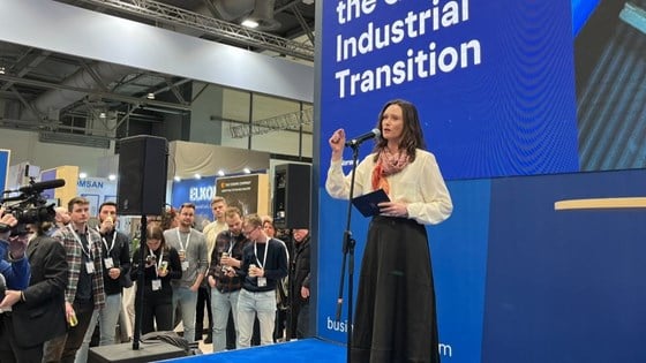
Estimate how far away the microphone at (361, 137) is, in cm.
202.5
